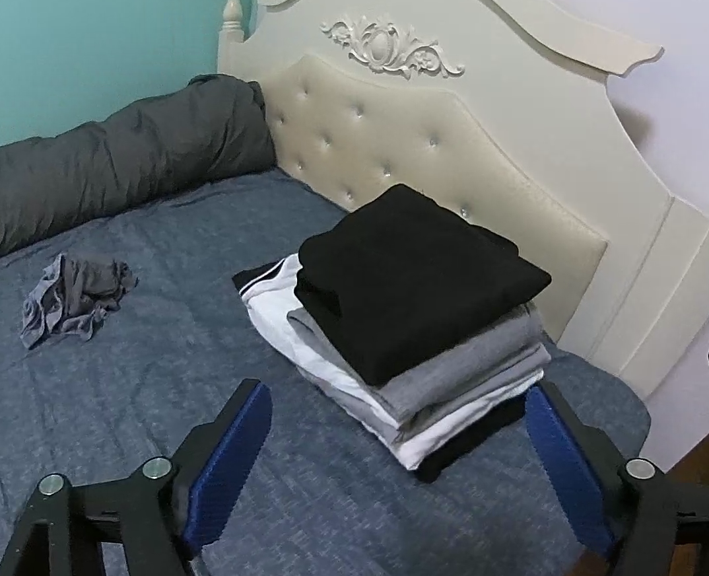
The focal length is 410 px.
the spot at pixel [109, 138] depth estimate - 842 millimetres
the spot at pixel [448, 546] depth estimate - 406 millimetres
the spot at pixel [239, 475] depth estimate - 94 millimetres
